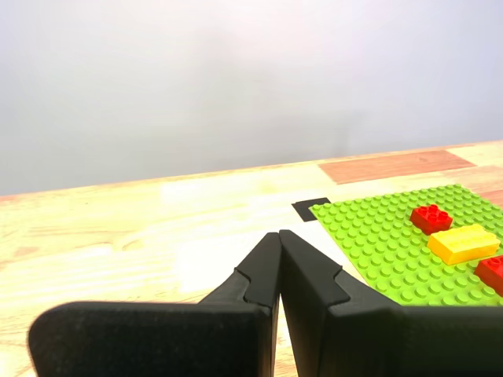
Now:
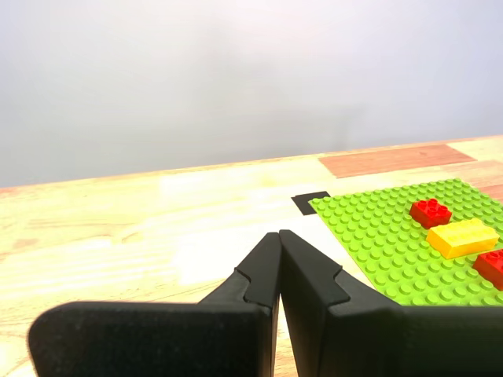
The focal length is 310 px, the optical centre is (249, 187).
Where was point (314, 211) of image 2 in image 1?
[315, 218]
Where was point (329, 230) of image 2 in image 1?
[330, 236]
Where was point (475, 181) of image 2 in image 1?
[476, 187]
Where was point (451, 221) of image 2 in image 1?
[452, 226]
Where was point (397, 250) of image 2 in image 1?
[398, 257]
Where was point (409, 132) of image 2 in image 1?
[408, 138]
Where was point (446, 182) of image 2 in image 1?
[446, 188]
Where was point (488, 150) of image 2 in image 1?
[488, 155]
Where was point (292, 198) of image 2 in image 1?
[293, 204]
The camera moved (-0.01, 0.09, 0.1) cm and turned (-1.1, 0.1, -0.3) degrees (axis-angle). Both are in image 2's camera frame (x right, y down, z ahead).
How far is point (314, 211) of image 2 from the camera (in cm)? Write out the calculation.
In image 1: (315, 218)
Lens distortion: small
Corrected for the turn = (315, 218) rotated by (1.1, -0.1, 0.3) degrees = (314, 212)
Parallax in y = 212 - 211 = 1 px, too small to triangulate
Estimated depth ~ 40.1 cm
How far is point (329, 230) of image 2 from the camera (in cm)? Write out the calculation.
In image 1: (330, 236)
Lens distortion: small
Corrected for the turn = (330, 236) rotated by (1.1, -0.1, 0.3) degrees = (329, 230)
Parallax in x = 329 - 329 = 0 px, too small to triangulate
Estimated depth ~ 36.9 cm
